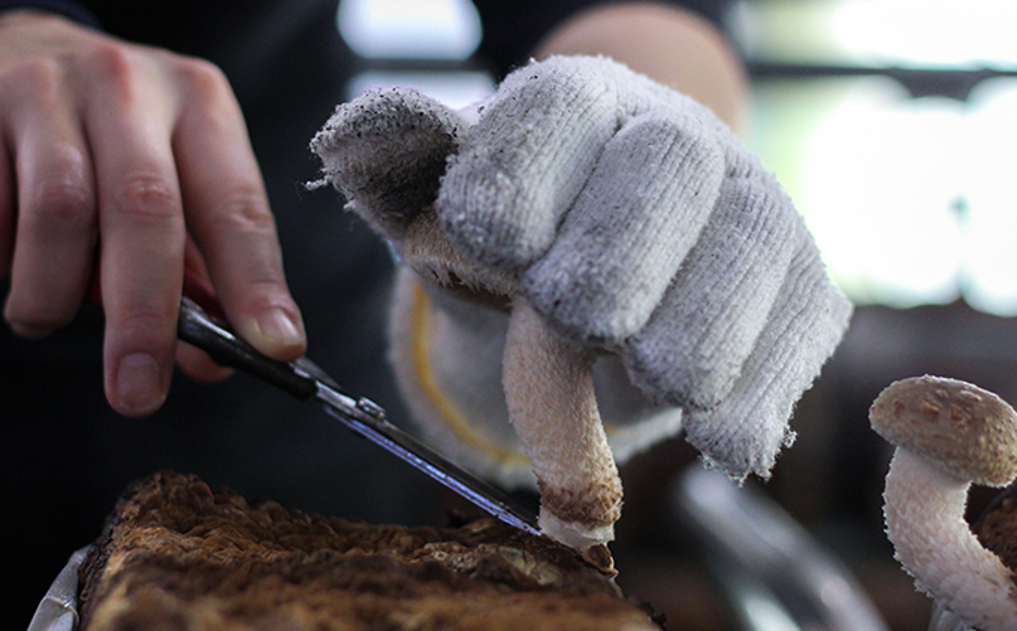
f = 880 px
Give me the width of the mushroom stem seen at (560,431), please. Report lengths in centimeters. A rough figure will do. Around 2 cm across.
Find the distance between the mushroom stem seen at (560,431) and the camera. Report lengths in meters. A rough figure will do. I'd say 0.21 m.
